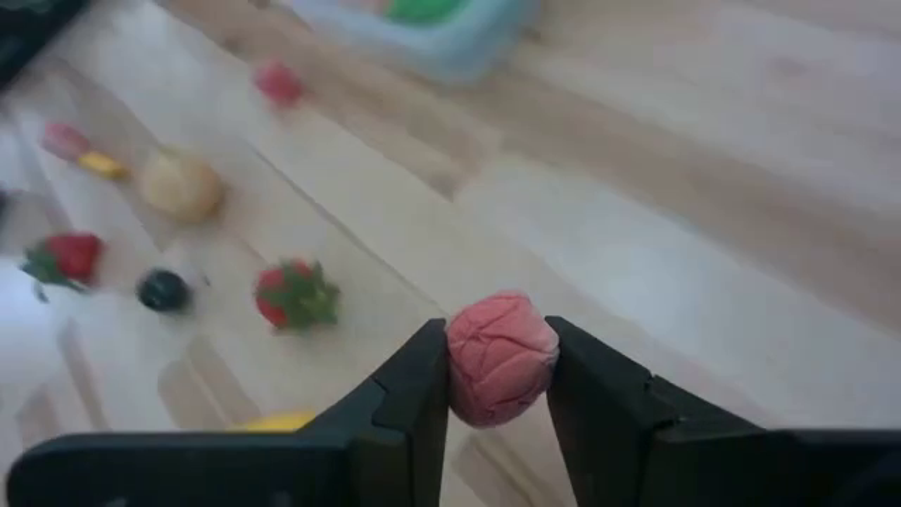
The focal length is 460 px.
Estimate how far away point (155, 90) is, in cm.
37.8
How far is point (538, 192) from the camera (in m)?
0.21
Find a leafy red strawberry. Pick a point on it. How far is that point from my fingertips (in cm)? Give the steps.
Where the fingertips would meet: at (496, 334), depth ≈ 10.9 cm
Leafy red strawberry: at (296, 290), depth ≈ 20.8 cm
Ahead = object depth - fingertip depth = 20.8 - 10.9 = 9.9 cm
Right of the fingertips ≈ -8.2 cm
Down from the fingertips ≈ -0.3 cm
Distance = sqrt(ahead^2 + right^2 + down^2) = sqrt(9.9^2 + (-8.2)^2 + (-0.3)^2) = 12.9 cm
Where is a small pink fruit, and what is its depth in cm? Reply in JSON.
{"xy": [276, 82], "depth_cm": 29.2}
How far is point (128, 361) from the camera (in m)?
0.26
